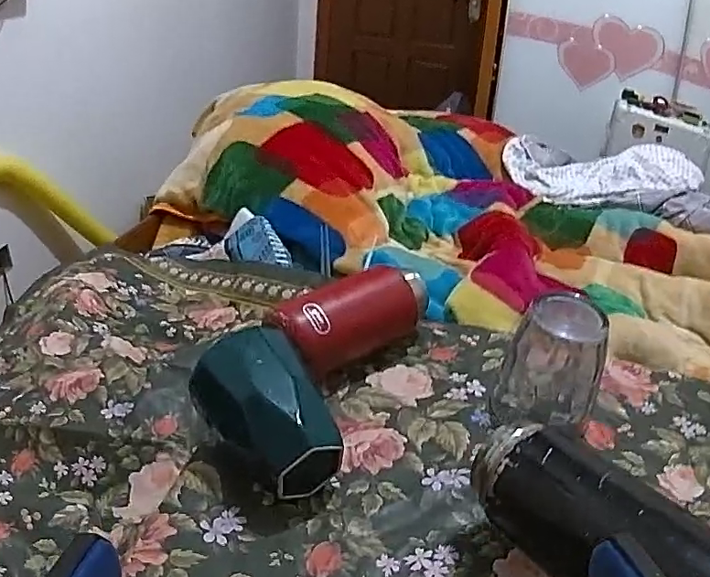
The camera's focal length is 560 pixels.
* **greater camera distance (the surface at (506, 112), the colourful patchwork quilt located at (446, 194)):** The surface at (506, 112).
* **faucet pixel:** Not in view.
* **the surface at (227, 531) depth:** 291 millimeters.
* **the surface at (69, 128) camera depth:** 1383 millimeters.
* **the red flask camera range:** 393 millimeters.
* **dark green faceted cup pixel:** (268, 413)
